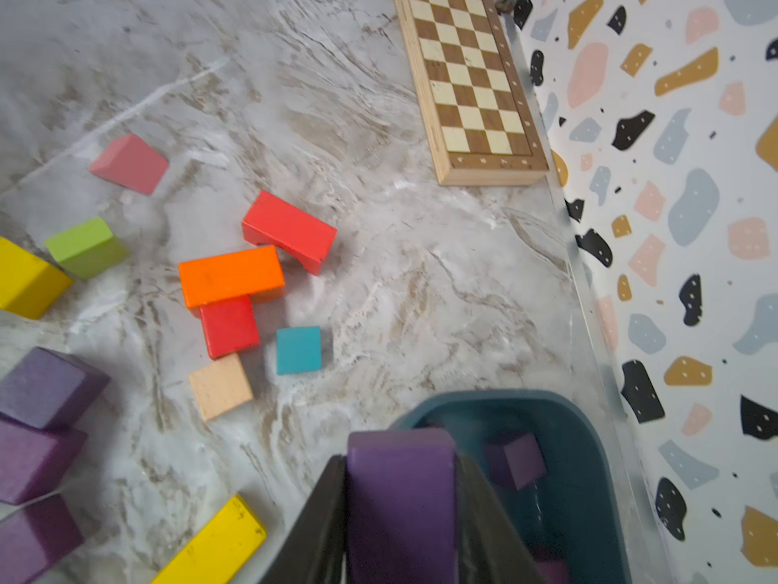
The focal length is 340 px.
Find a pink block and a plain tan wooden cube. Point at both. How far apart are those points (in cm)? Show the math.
Pink block: pixel (132, 165), depth: about 23.3 cm
Plain tan wooden cube: pixel (219, 383), depth: about 20.7 cm
Offset across the image: about 15.2 cm
Depth offset = 23.3 - 20.7 = 2.6 cm
Straight-line distance = sqrt(offset across the image^2 + depth offset^2) = sqrt(15.2^2 + 2.6^2) = 15.4 cm
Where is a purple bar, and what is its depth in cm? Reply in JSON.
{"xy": [400, 530], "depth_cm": 8.5}
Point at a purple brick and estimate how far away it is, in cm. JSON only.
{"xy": [52, 385], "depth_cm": 17.3}
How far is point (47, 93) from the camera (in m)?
0.239
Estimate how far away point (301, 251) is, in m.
0.239
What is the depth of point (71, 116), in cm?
24.0
